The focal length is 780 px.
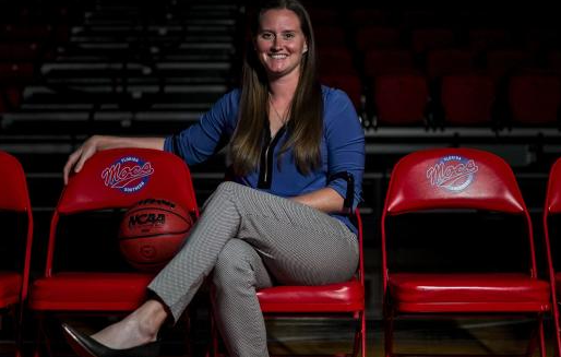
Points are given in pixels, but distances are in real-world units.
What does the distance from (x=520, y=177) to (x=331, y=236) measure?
3237 mm

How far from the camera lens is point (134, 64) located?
7.61 meters

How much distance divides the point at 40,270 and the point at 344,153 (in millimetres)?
2374

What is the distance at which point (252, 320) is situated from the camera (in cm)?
204

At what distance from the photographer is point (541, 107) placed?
5.68 meters

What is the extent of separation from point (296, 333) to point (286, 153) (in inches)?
48.4

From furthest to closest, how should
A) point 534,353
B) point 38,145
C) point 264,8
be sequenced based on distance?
1. point 38,145
2. point 534,353
3. point 264,8

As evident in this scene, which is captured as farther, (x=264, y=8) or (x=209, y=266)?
(x=264, y=8)

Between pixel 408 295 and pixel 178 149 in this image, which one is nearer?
pixel 408 295

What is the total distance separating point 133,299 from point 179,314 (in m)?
0.20

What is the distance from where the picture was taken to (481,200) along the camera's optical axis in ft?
8.69

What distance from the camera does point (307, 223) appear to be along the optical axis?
2147 millimetres

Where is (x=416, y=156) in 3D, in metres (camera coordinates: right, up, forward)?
(0.47, 0.07, 2.69)

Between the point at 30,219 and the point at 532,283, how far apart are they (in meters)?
1.59

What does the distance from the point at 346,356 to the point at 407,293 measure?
15.5 inches

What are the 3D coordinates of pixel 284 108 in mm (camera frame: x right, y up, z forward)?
(12, 228, 2542)

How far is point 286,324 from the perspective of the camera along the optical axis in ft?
11.6

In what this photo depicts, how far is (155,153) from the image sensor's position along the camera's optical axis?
8.79ft

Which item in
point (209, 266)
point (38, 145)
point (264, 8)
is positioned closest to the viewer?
point (209, 266)

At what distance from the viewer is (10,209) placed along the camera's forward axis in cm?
267

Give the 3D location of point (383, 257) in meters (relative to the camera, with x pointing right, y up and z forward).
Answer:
(0.32, -0.24, 2.41)

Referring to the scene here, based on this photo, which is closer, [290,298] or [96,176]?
[290,298]

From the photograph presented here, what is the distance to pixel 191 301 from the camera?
85.3 inches
